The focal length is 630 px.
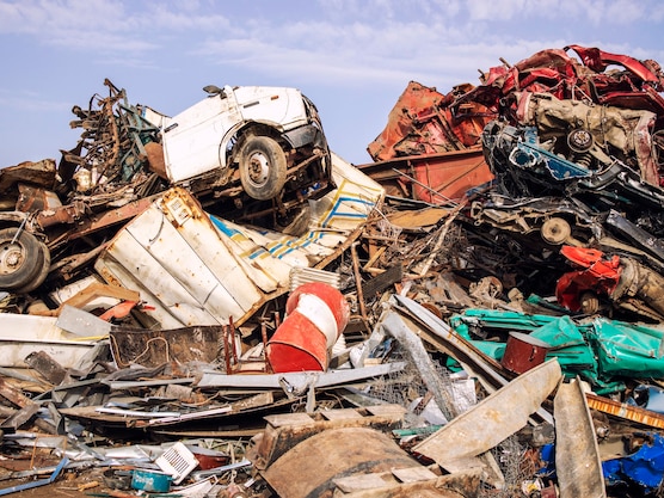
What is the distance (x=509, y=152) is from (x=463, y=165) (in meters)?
3.96

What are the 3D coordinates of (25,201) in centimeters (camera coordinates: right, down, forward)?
(-407, -63, 829)

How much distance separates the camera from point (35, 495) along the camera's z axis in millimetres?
4314

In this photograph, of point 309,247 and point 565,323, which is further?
point 309,247

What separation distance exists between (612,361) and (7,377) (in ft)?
20.2

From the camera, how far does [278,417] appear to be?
3.78 m

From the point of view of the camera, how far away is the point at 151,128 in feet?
34.0

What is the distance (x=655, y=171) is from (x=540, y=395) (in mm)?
4012

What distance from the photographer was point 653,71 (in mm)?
9092

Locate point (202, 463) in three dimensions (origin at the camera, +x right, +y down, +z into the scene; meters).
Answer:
(-0.99, 1.64, 4.81)

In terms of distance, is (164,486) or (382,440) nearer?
(382,440)

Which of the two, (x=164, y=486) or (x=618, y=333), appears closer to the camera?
(x=164, y=486)

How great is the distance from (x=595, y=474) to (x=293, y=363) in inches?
104

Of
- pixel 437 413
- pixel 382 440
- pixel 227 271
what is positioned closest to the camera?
pixel 382 440

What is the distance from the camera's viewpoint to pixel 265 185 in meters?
8.40

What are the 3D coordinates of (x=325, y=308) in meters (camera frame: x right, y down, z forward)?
(-0.07, 0.59, 6.27)

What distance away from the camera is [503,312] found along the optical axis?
23.3ft

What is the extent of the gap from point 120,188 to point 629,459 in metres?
7.76

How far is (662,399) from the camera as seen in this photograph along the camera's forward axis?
18.5ft

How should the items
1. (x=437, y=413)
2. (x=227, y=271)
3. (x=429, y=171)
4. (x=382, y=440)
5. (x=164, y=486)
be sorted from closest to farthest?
1. (x=382, y=440)
2. (x=164, y=486)
3. (x=437, y=413)
4. (x=227, y=271)
5. (x=429, y=171)

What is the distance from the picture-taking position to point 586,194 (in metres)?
7.61

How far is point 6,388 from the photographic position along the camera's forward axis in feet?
19.9

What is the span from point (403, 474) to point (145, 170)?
7963 millimetres
